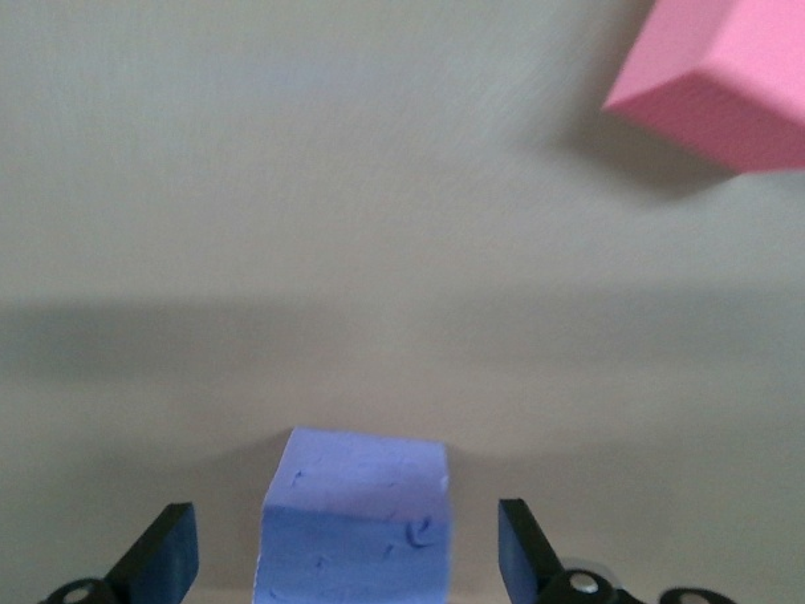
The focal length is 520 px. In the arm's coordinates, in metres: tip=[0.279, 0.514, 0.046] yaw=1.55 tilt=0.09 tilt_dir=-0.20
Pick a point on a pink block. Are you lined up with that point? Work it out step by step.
Pink block: pixel (712, 76)
Going straight down, the gripper lands at: (349, 507)
Gap right in the picture ≈ 0.097 m
Gap up in the picture ≈ 0.127 m
Picture right, in the arm's axes = (cos(yaw), sin(yaw)) = (cos(1.55), sin(1.55)) = (0.021, 1.000)
Picture up, in the arm's axes = (-sin(yaw), cos(yaw)) = (-1.000, 0.021)
Move = gap right × picture right + gap up × picture up = 0.097 × (0.021, 1.000) + 0.127 × (-1.000, 0.021) = (-0.125, 0.100) m
Goal = tip + move = (0.279, 0.514) + (-0.125, 0.100) = (0.154, 0.614) m
Length of the move = √((-0.125)² + 0.100²) = 0.160 m
Lined up (within 0.02 m)? 0.160 ≥ 0.02, so no
